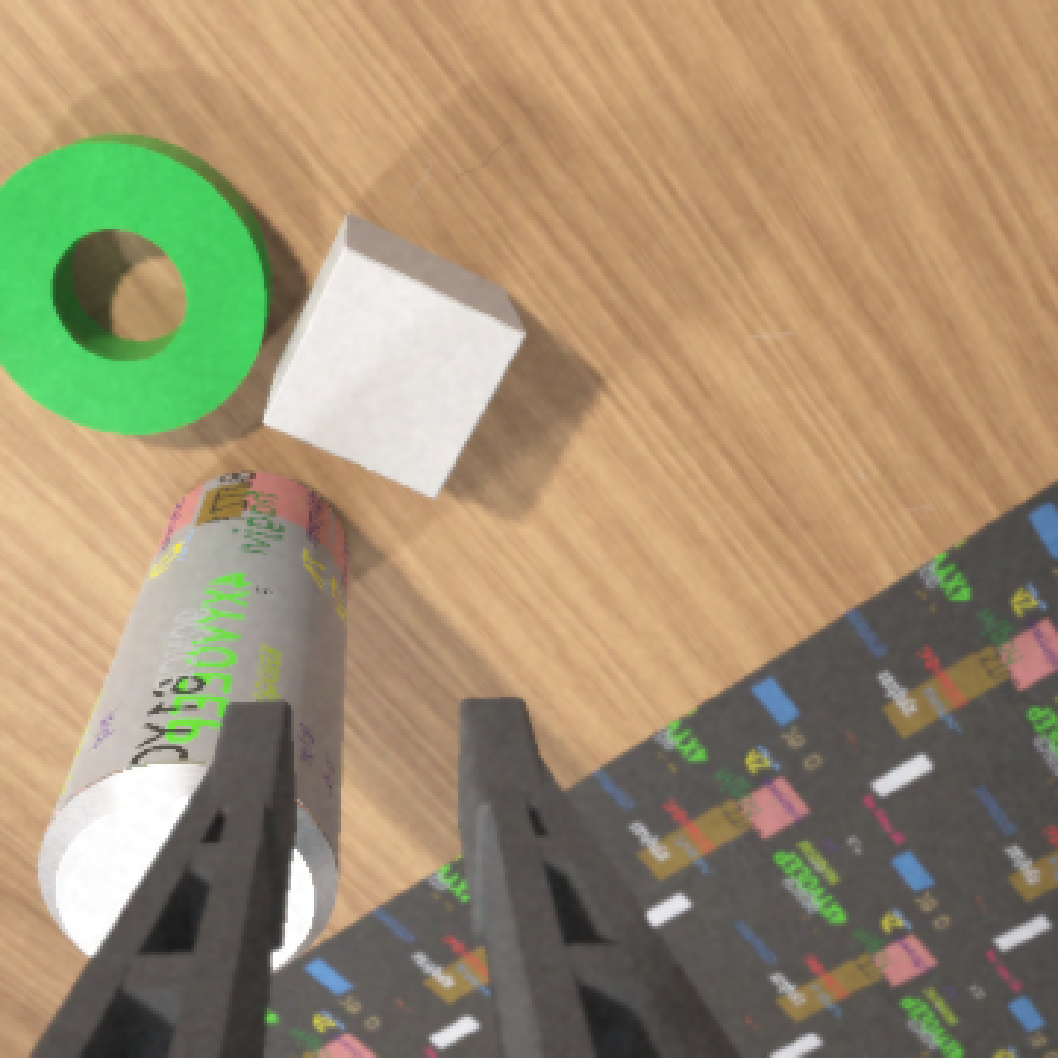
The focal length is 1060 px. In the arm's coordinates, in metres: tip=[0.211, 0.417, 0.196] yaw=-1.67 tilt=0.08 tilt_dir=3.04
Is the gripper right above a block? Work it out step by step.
Block: at (392, 357)
Where the gripper would land: (371, 358)
Offset right in the image ≈ 0.004 m
Offset up in the image ≈ 0.000 m
Image right, in the arm's axes = (cos(yaw), sin(yaw)) = (cos(-1.67), sin(-1.67)) = (-0.099, -0.995)
Image up, in the arm's axes = (-sin(yaw), cos(yaw)) = (0.995, -0.099)
Move = offset right · image right + offset up · image up = 0.004 · (-0.099, -0.995) + 0.000 · (0.995, -0.099) = (0.000, -0.004) m
Target = tip + move = (0.211, 0.417) + (0.000, -0.004) = (0.211, 0.413) m
Length of the move = √(0.000² + (-0.004)²) = 0.004 m
Lined up (within 0.02 m)? 0.004 < 0.02, so yes
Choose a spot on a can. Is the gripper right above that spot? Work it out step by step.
Can: at (171, 686)
Where the gripper would land: (371, 358)
Offset right in the image ≈ -0.039 m
Offset up in the image ≈ -0.044 m
Image right, in the arm's axes = (cos(yaw), sin(yaw)) = (cos(-1.67), sin(-1.67)) = (-0.099, -0.995)
Image up, in the arm's axes = (-sin(yaw), cos(yaw)) = (0.995, -0.099)
Move = offset right · image right + offset up · image up = -0.039 · (-0.099, -0.995) + (-0.044) · (0.995, -0.099) = (-0.040, 0.043) m
Target = tip + move = (0.211, 0.417) + (-0.040, 0.043) = (0.171, 0.460) m
Length of the move = √((-0.040)² + 0.043²) = 0.059 m
Lined up (within 0.02 m)? 0.059 ≥ 0.02, so no
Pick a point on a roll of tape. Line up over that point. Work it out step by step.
Roll of tape: at (60, 327)
Where the gripper would land: (371, 358)
Offset right in the image ≈ -0.075 m
Offset up in the image ≈ 0.001 m
Image right, in the arm's axes = (cos(yaw), sin(yaw)) = (cos(-1.67), sin(-1.67)) = (-0.099, -0.995)
Image up, in the arm's axes = (-sin(yaw), cos(yaw)) = (0.995, -0.099)
Move = offset right · image right + offset up · image up = -0.075 · (-0.099, -0.995) + 0.001 · (0.995, -0.099) = (0.008, 0.075) m
Target = tip + move = (0.211, 0.417) + (0.008, 0.075) = (0.219, 0.492) m
Length of the move = √(0.008² + 0.075²) = 0.075 m
Already lined up (within 0.02 m)? 0.075 ≥ 0.02, so no
